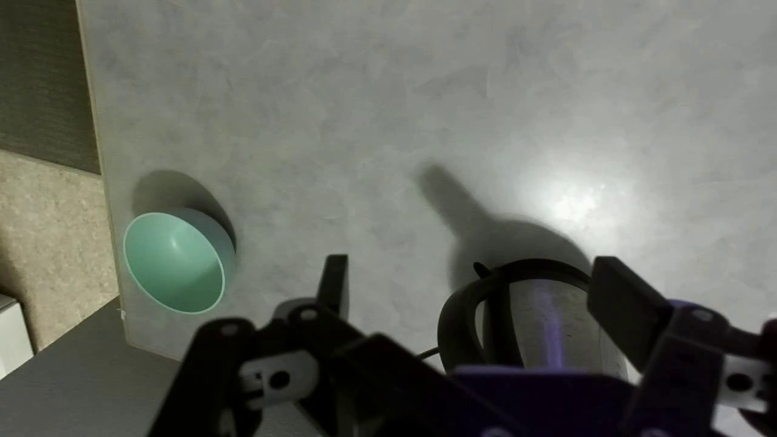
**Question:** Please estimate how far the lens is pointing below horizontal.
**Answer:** 62 degrees

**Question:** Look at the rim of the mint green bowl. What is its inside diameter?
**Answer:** 134 millimetres

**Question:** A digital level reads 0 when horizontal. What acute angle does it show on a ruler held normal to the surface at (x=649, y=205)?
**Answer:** 90 degrees

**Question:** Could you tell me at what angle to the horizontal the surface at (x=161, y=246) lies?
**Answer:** 45 degrees

